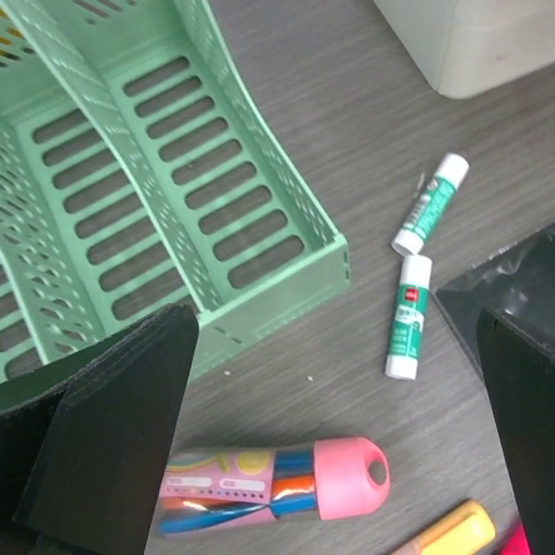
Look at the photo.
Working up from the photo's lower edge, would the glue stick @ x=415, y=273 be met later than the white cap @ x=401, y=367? yes
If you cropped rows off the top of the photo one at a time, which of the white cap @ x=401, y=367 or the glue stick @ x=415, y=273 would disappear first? the glue stick
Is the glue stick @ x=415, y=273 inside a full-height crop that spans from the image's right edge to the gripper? yes
